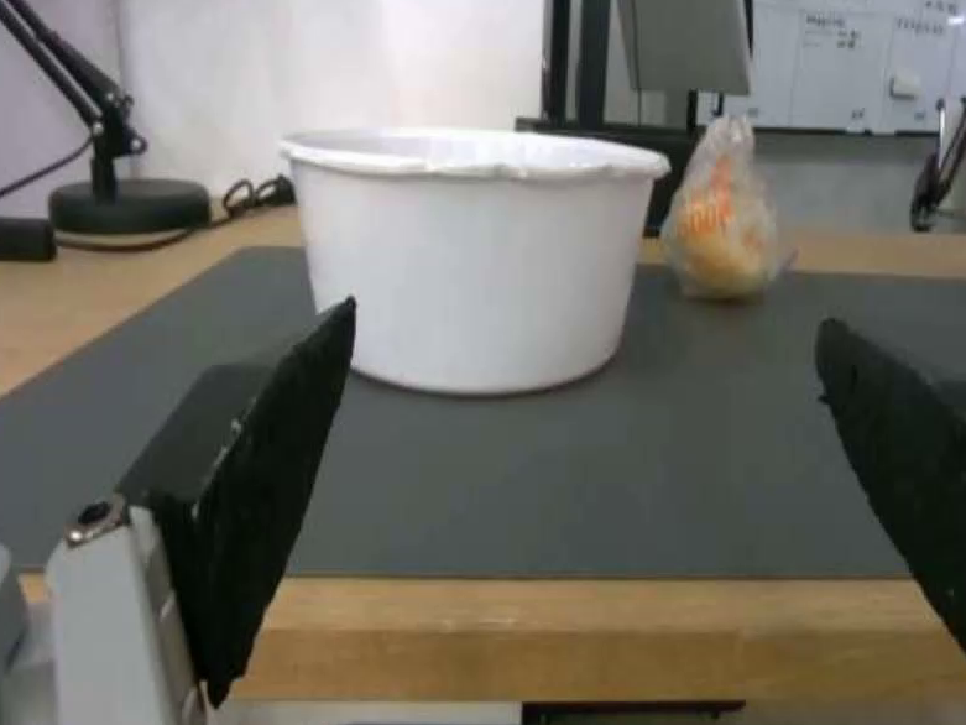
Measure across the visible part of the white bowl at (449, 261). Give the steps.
Physical size ≈ 17.5 cm
Edges: (307, 255), (633, 269)
Apparent size = √((633 − 307)² + (269 − 255)²) = 326 px
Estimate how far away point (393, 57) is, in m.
0.778
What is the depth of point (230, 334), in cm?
35.4
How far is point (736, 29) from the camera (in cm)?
169.0
